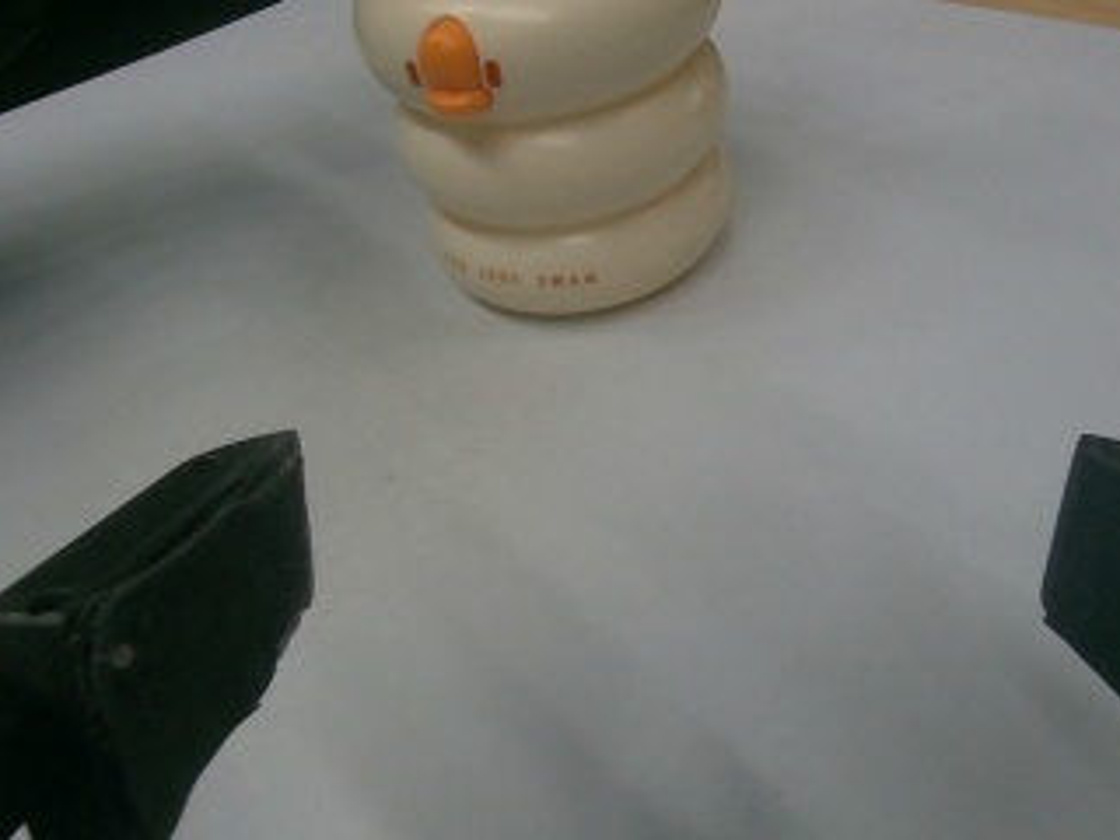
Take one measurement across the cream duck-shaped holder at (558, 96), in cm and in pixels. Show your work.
Physical span ~ 9.6 cm
Edge pixels: (404, 157), (722, 157)
Span in the image = 722 - 404 = 318 px
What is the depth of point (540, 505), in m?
0.196
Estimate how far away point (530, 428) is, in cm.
21.5
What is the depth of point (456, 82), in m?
0.180
